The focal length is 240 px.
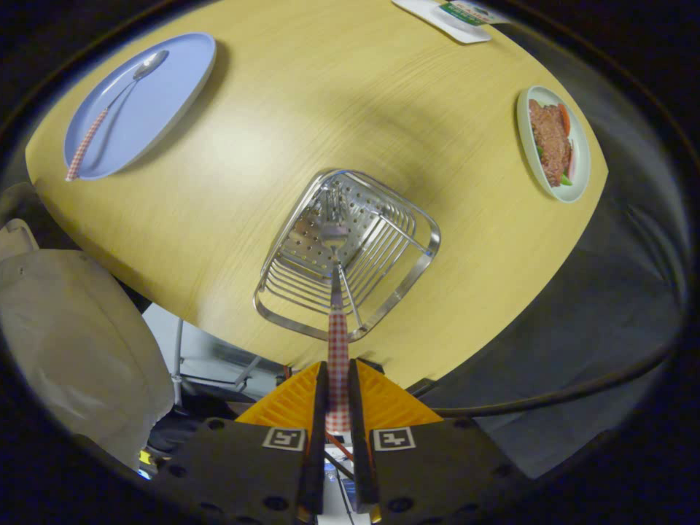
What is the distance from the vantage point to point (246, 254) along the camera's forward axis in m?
0.22

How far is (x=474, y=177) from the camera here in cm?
21.4

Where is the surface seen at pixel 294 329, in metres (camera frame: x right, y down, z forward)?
(-0.066, 0.091, 0.269)

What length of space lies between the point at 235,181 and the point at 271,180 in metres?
0.03

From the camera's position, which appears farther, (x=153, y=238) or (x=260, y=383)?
(x=260, y=383)

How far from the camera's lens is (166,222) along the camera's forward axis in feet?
0.62

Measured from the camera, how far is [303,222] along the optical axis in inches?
8.39

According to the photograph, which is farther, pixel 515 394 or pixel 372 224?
pixel 515 394

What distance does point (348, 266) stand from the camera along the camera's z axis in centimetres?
24.4

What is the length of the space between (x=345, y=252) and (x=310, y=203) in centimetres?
6.5

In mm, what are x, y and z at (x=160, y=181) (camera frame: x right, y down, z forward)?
(-186, -94, 166)

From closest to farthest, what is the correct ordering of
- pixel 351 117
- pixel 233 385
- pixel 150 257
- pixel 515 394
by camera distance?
pixel 351 117
pixel 150 257
pixel 515 394
pixel 233 385

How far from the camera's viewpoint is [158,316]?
91.5 centimetres

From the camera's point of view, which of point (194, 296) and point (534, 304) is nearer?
point (194, 296)

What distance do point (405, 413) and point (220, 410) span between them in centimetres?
87.3

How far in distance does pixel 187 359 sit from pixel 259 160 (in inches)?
58.68

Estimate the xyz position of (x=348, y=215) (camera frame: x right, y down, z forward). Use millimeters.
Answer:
(-2, -50, 217)

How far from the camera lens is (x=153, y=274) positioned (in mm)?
209

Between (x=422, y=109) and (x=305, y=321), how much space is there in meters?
0.29

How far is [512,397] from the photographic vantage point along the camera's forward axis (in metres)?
0.55

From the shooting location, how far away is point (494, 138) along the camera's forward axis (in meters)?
0.19

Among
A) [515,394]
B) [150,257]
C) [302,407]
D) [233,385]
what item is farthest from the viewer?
[233,385]

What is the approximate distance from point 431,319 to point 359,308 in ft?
0.35
